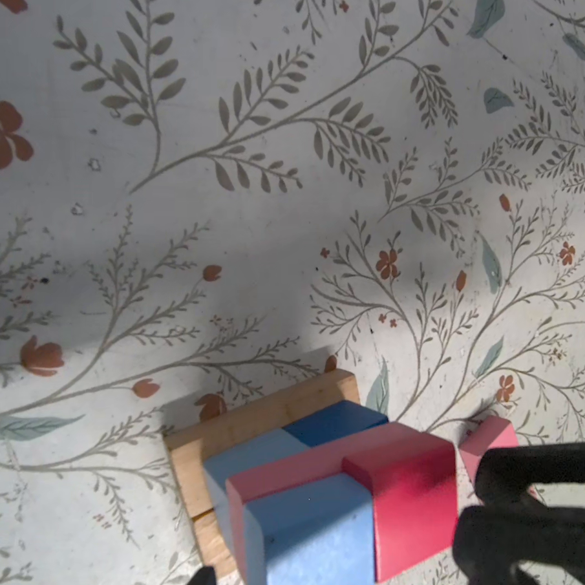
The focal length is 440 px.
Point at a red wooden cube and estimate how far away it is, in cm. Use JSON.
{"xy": [406, 473], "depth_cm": 11.7}
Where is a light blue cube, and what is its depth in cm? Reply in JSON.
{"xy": [311, 524], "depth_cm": 10.3}
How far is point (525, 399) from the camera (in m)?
0.262
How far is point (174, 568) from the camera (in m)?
0.163
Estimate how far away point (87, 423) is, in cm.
14.3
